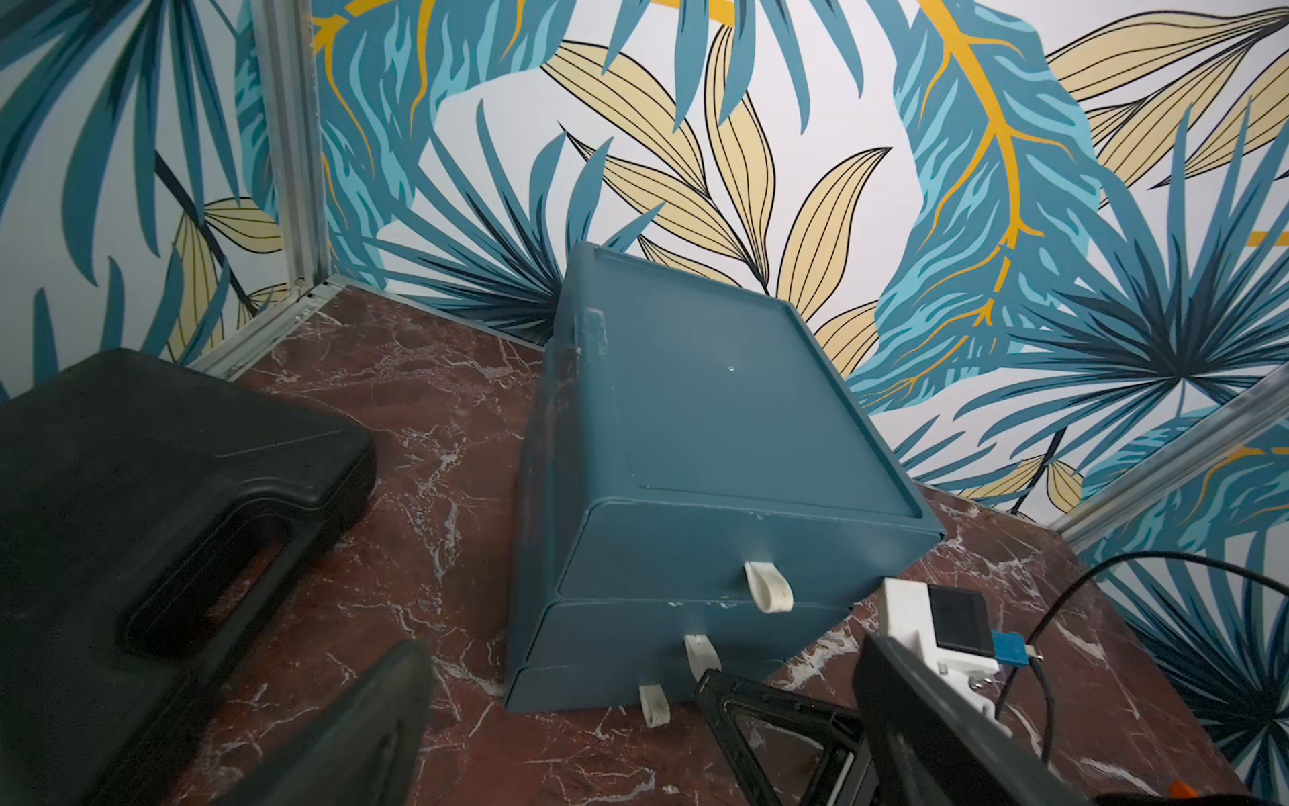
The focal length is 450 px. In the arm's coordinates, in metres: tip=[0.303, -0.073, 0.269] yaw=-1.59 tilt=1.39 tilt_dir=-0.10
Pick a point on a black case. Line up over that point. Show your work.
Black case: at (163, 471)
Going straight down, the gripper lands: below the picture
Offset right in the picture: about -0.225 m
Offset up in the picture: about 0.143 m
Picture right, in the arm's axes = (cos(yaw), sin(yaw)) = (cos(-1.59), sin(-1.59)) = (-0.019, -1.000)
Picture up, in the arm's axes = (-sin(yaw), cos(yaw)) = (1.000, -0.019)
Move = offset right * picture right + offset up * picture up = -0.225 * (-0.019, -1.000) + 0.143 * (1.000, -0.019) = (0.147, 0.222) m
Target = tip + move = (0.303, -0.073) + (0.147, 0.222) = (0.450, 0.149) m
Length of the move = sqrt(0.147^2 + 0.222^2) = 0.266 m
Lined up before the move (within 0.02 m)? 0.266 >= 0.02, so no
